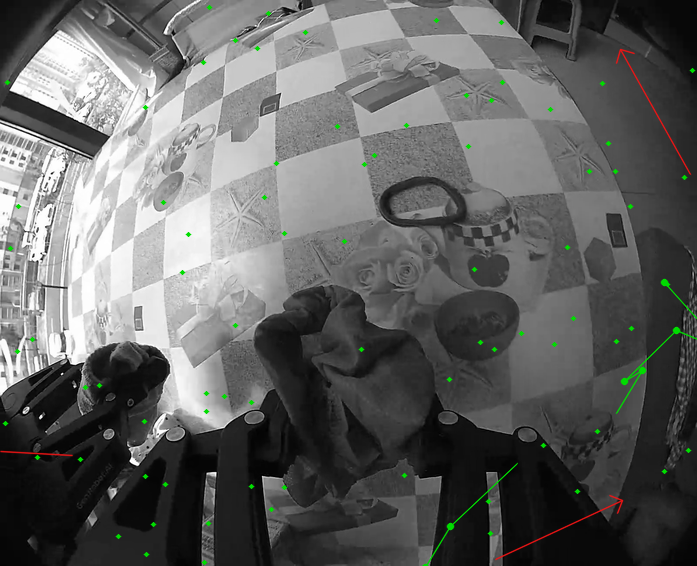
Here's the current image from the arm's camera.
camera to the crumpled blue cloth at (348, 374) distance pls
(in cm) 8.2 centimetres
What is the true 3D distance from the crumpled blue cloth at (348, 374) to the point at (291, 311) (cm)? 3.5 centimetres
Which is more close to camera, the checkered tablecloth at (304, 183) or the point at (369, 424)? the point at (369, 424)
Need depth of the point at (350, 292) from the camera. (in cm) 10.4 centimetres
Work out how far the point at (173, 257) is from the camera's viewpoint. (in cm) 21.2 centimetres
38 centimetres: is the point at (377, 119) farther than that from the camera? no
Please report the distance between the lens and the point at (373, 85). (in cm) 17.2 centimetres
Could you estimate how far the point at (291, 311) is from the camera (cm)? 10.2 centimetres
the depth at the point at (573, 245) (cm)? 13.3 centimetres
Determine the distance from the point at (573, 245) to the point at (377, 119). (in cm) 16.7 centimetres
